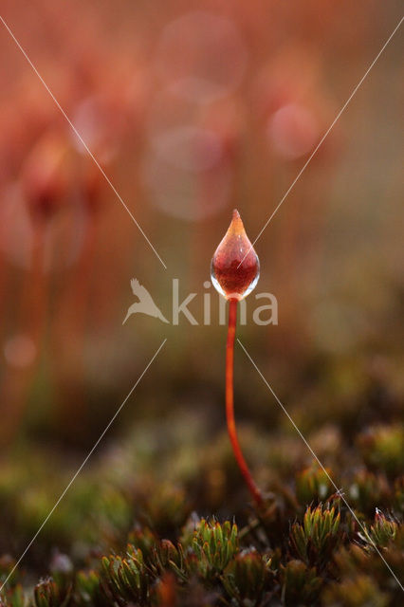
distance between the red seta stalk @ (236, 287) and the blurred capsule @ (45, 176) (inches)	0.9
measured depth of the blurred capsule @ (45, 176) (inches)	2.7
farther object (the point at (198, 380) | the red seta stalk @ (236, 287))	point at (198, 380)
